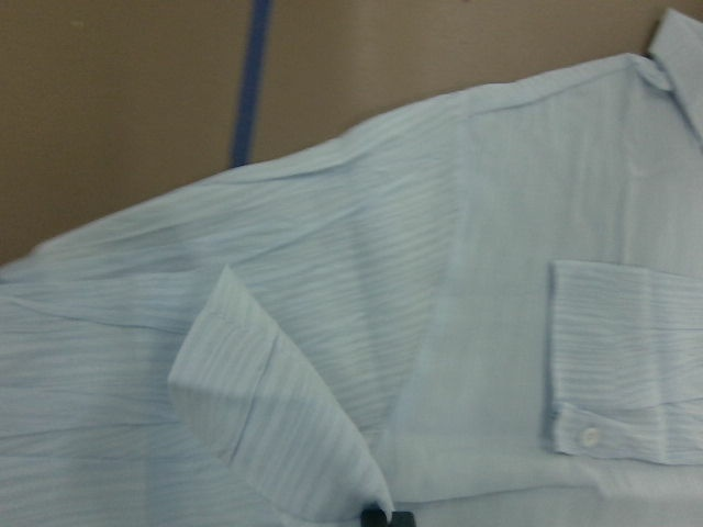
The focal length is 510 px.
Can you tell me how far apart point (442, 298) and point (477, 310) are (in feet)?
0.076

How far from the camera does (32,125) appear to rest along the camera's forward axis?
0.749ft

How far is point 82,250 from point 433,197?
0.591 feet

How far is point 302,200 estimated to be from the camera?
0.265m

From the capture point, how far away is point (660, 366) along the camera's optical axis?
1.071 feet

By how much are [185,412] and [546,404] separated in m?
0.201

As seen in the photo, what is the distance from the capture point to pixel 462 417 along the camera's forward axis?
0.281 meters

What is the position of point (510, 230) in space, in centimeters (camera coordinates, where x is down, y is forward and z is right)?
(-2.2, 30.3, 9.4)

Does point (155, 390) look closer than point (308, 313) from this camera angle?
Yes

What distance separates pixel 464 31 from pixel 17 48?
23.5 cm

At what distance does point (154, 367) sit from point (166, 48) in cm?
15.4

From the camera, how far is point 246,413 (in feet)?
0.632

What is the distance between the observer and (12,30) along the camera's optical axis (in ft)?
0.752

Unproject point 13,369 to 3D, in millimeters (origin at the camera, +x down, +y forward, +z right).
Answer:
(44, 217, -145)

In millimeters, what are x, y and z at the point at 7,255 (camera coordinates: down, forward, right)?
(-5, 220, -149)

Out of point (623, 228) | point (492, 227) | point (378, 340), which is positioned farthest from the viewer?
point (623, 228)

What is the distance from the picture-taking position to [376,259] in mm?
275

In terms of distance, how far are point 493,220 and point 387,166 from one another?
72 millimetres

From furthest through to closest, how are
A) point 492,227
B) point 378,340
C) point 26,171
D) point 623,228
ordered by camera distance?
point 623,228 → point 492,227 → point 378,340 → point 26,171

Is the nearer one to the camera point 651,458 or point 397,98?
point 397,98

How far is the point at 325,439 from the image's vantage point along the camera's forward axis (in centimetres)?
18.0

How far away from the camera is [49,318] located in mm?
223
